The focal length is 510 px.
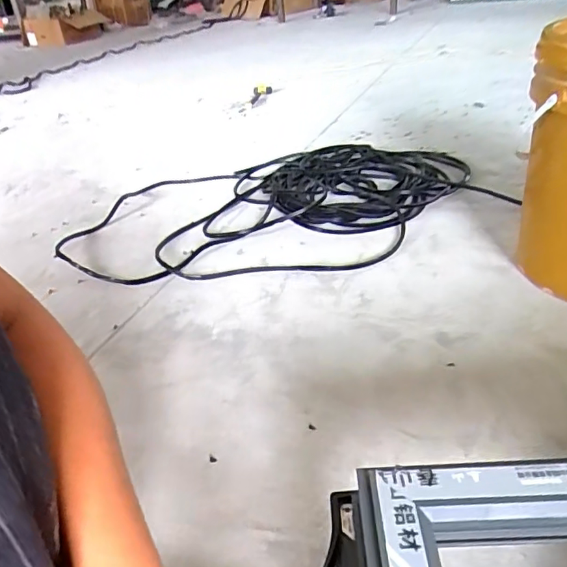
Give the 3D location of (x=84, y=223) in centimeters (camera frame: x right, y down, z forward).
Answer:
(-46.6, -14.1, 120.6)

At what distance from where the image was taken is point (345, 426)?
64.2cm

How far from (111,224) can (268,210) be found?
0.36m

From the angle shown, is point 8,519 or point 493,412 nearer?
point 8,519

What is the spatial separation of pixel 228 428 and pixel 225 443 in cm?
2.5

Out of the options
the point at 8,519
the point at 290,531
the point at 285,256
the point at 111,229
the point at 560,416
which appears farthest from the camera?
the point at 111,229

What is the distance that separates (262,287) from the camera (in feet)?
3.03

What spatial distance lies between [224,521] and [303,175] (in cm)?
86.3

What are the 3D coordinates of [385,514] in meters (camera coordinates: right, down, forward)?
(0.074, 0.166, 0.370)

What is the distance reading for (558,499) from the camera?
0.37m

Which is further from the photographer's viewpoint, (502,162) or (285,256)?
(502,162)

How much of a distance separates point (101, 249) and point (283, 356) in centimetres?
53.8

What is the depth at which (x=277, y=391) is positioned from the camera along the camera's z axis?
702 mm

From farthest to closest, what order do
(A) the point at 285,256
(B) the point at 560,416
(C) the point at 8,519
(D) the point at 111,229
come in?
(D) the point at 111,229 → (A) the point at 285,256 → (B) the point at 560,416 → (C) the point at 8,519

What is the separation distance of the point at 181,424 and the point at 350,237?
1.797 ft

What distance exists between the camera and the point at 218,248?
1037 millimetres

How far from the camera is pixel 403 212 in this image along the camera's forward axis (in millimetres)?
1066

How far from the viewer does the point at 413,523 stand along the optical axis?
362 mm

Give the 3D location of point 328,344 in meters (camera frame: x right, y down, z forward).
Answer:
(0.067, 0.091, 0.772)

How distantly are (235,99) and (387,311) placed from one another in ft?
4.63

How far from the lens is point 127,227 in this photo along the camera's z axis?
118.4cm

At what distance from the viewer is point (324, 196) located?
1155mm

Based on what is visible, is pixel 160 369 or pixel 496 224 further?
pixel 496 224
